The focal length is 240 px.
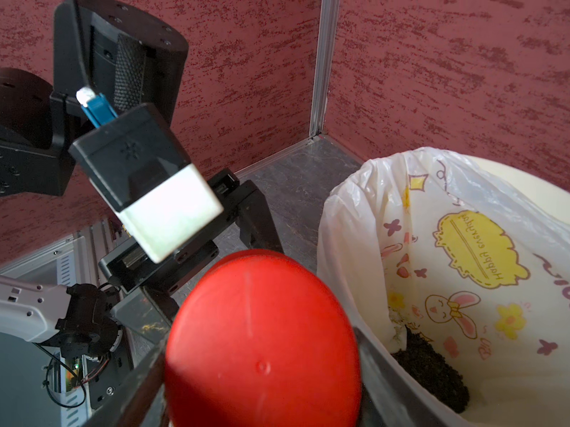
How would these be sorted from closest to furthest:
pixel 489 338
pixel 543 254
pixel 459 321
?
pixel 543 254 < pixel 489 338 < pixel 459 321

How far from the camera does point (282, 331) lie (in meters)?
0.074

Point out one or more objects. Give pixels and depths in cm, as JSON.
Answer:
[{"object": "white bag", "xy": [475, 258], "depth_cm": 32.2}]

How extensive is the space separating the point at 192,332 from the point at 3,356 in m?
0.652

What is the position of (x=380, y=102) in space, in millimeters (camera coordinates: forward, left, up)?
(649, -242, 269)

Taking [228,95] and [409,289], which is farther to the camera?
[228,95]

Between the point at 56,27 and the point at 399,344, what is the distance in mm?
494

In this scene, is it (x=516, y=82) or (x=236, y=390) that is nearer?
(x=236, y=390)

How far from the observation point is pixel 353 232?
0.259 m

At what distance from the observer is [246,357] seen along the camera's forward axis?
0.233 feet

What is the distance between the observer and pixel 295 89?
733 mm

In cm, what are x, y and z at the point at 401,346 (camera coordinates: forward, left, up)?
(39.6, -17.6, -19.0)

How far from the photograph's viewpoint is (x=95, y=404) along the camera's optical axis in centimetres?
37.1

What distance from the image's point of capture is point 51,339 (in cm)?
31.1

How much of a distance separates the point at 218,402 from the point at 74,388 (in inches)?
20.86

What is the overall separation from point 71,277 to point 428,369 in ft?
2.362

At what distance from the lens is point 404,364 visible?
38.2cm

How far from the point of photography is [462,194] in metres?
0.290
